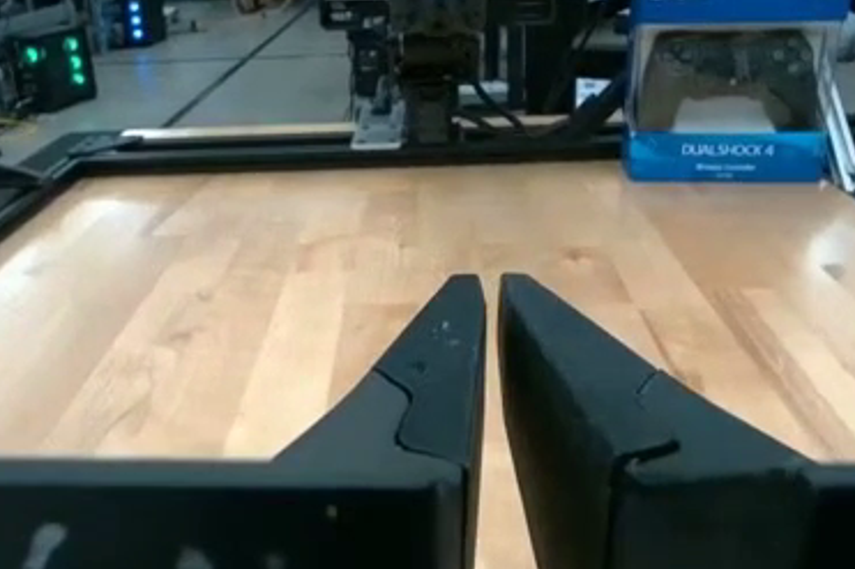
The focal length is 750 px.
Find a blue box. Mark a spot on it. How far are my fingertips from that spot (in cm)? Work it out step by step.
Where the fingertips would meet: pixel (485, 320), depth ≈ 11.0 cm
Blue box: pixel (736, 31), depth ≈ 64.3 cm
Ahead = object depth - fingertip depth = 64.3 - 11.0 = 53.3 cm
Right of the fingertips ≈ 26.7 cm
Down from the fingertips ≈ -15.6 cm
Total distance = sqrt(ahead^2 + right^2 + down^2) = sqrt(53.3^2 + 26.7^2 + (-15.6)^2) = 61.6 cm
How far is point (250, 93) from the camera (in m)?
4.550
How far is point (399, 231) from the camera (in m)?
0.605
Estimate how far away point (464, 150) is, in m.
0.751
